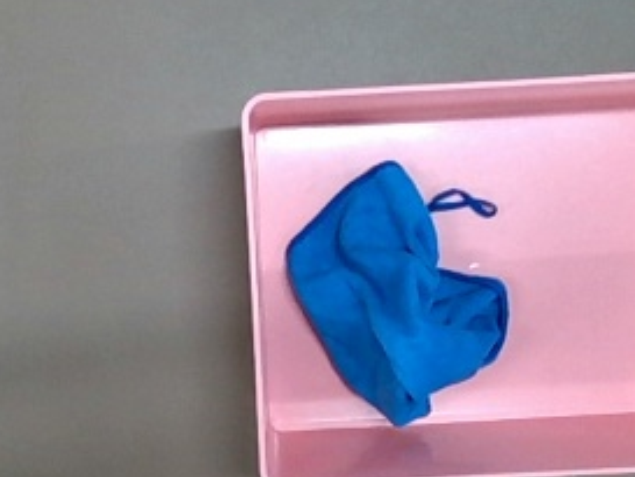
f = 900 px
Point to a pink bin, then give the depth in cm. x=526, y=461, 58.4 cm
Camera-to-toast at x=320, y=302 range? The camera can't see the toast from here.
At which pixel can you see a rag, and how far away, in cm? x=396, y=292, 59.5 cm
